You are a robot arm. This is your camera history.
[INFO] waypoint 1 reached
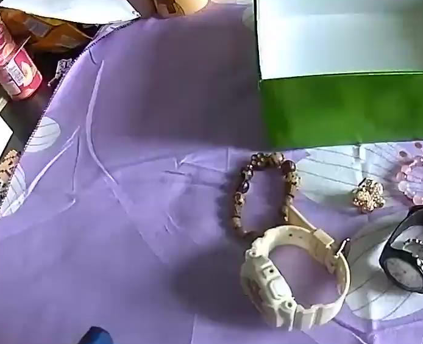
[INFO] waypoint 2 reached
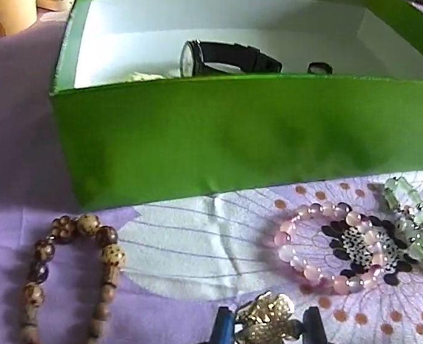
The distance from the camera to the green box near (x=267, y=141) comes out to 178 mm.
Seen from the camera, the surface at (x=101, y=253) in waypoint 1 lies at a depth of 271 mm.
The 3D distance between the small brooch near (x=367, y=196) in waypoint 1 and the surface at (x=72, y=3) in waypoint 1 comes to 415 mm.
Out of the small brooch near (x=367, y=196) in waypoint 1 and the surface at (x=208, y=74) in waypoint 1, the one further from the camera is the surface at (x=208, y=74) in waypoint 1.
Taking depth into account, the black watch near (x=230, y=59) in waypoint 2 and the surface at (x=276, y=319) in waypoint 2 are 219 mm apart.
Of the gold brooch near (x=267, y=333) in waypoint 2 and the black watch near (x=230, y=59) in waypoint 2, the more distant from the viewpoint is the black watch.
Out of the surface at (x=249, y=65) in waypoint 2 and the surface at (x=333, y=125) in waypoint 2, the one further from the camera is the surface at (x=249, y=65) in waypoint 2.
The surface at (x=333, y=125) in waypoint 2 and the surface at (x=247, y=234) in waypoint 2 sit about 70 mm from each other.
